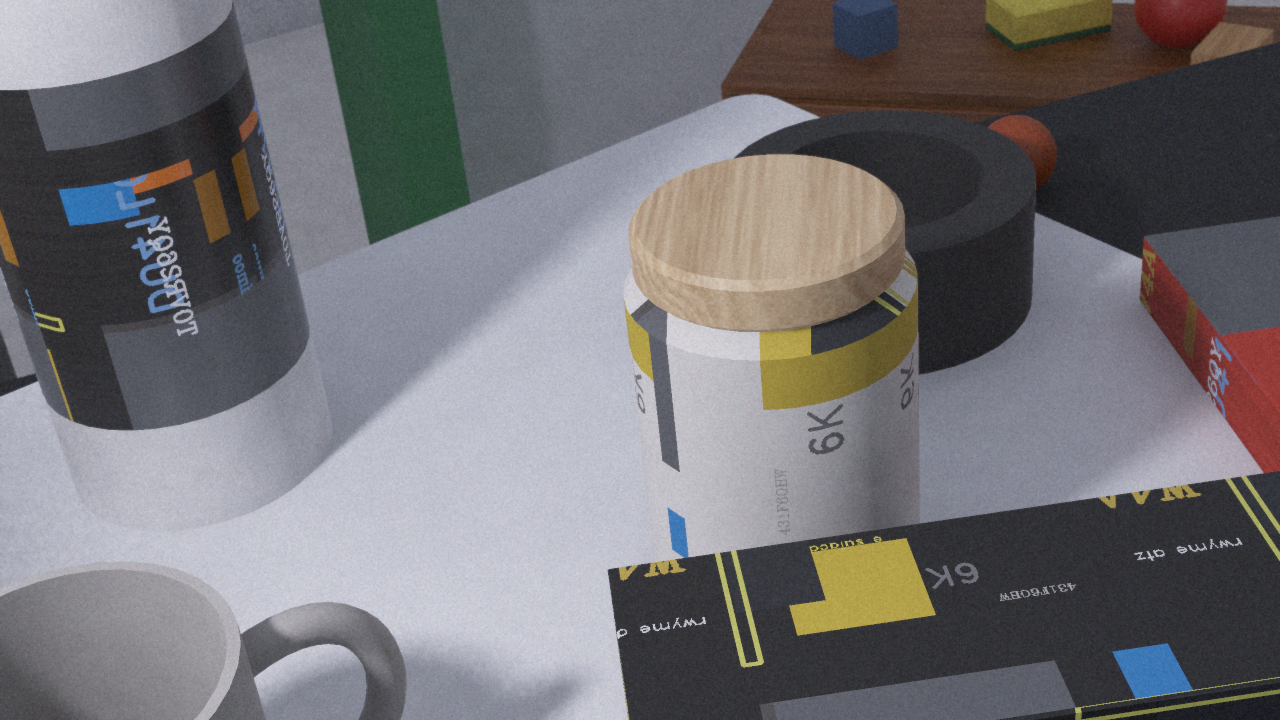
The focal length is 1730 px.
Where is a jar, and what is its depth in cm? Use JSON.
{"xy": [773, 355], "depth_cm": 42.9}
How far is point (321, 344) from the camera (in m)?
0.65
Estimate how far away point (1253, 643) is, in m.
0.37
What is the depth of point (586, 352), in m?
0.62
